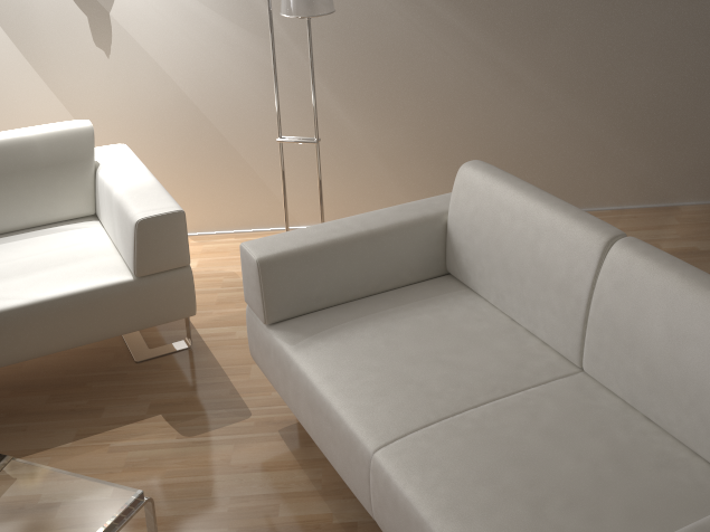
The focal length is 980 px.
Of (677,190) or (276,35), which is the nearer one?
(276,35)

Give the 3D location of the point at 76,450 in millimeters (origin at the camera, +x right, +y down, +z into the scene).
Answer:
(-829, 537, 3137)

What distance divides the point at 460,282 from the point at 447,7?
1566 mm

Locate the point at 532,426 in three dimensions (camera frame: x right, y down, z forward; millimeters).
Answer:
(415, 366, 2374)

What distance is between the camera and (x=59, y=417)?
3307mm

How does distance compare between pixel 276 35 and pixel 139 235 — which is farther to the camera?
pixel 276 35

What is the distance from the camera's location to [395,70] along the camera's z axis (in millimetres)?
4256

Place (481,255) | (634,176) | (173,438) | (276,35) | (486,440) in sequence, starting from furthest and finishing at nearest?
(634,176) > (276,35) > (173,438) > (481,255) > (486,440)

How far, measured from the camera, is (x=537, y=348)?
8.84ft

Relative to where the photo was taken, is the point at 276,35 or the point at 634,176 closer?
the point at 276,35

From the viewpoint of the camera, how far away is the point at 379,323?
287 cm

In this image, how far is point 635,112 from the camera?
4.34 m

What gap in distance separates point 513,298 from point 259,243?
0.77 metres

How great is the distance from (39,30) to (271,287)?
1.99m

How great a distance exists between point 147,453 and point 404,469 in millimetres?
1087

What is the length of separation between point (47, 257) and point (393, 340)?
1351 millimetres

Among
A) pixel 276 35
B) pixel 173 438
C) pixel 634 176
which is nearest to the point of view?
pixel 173 438

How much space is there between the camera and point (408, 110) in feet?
14.2

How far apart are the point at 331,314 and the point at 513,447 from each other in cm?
82

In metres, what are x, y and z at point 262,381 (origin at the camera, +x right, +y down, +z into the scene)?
(-0.31, 0.37, 3.41)

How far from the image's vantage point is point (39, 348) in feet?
10.7

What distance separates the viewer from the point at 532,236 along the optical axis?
2715mm

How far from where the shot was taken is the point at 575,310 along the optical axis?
2559mm
